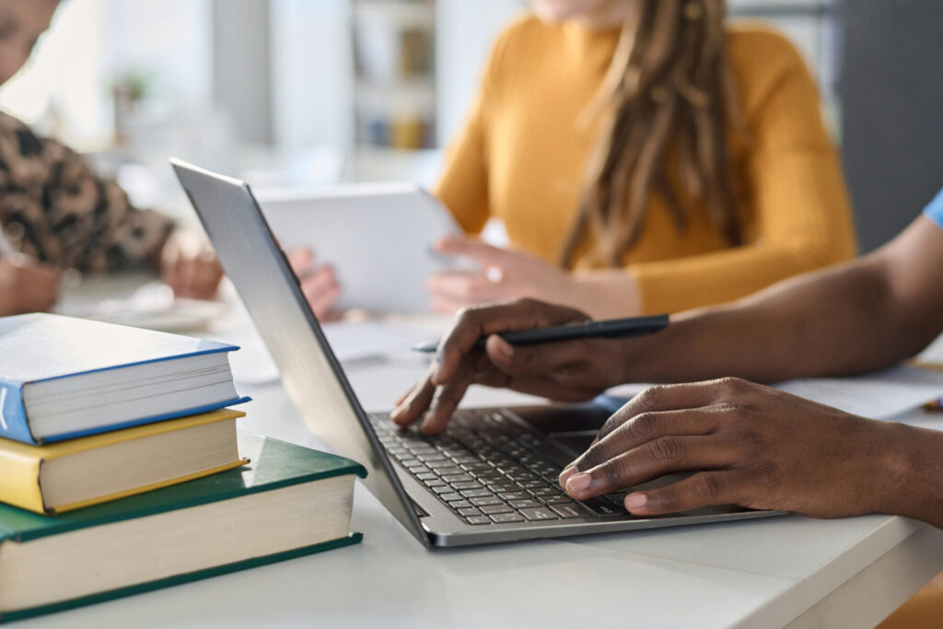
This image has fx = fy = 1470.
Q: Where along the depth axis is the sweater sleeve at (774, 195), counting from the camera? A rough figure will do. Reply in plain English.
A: Roughly 5 feet from the viewpoint.
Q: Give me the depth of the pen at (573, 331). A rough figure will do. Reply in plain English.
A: About 3 feet from the camera.
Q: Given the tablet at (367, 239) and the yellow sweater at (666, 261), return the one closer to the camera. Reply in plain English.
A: Going with the tablet.
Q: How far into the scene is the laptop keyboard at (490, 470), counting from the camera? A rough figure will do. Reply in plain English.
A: Roughly 3 feet from the viewpoint.
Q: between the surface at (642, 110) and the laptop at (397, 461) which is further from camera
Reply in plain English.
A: Farther: the surface at (642, 110)
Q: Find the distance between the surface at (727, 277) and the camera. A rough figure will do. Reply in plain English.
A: Roughly 4 feet.
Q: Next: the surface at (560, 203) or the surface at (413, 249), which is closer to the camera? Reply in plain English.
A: The surface at (413, 249) is in front.
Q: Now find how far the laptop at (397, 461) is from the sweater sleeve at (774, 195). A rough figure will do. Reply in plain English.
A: The distance is about 2 feet.
